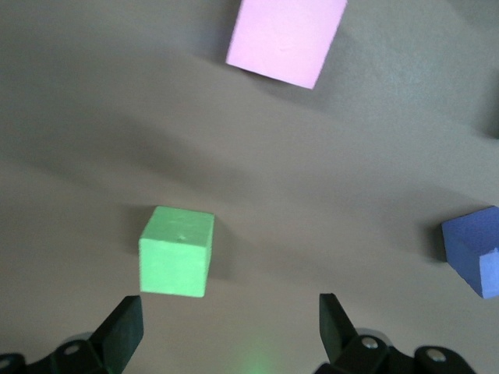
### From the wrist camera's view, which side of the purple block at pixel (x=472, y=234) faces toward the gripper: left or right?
left

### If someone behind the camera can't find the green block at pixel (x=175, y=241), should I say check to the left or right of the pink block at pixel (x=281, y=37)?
left

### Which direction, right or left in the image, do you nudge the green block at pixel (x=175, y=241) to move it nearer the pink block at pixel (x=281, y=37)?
right

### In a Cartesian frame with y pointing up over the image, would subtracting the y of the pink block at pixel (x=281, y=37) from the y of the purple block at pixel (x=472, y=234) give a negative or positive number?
negative

